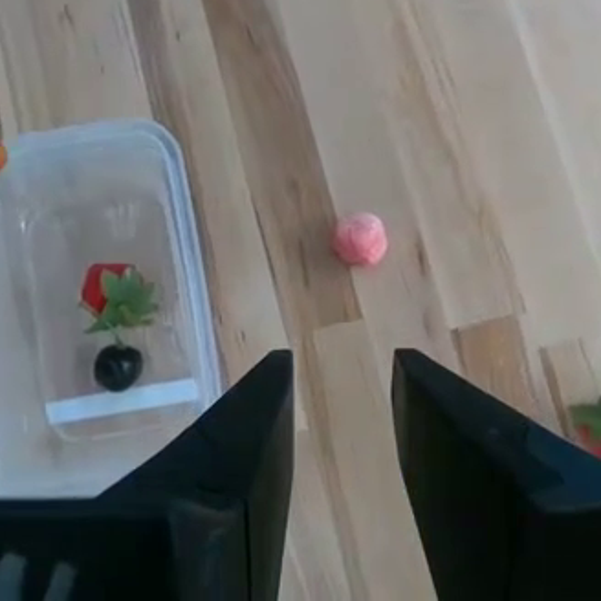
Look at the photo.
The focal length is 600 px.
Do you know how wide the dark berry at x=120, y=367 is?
2.5 centimeters

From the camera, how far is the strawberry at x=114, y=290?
30.0 centimeters

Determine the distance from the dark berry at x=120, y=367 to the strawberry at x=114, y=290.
4.1 centimeters

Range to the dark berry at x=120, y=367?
30.8 centimeters

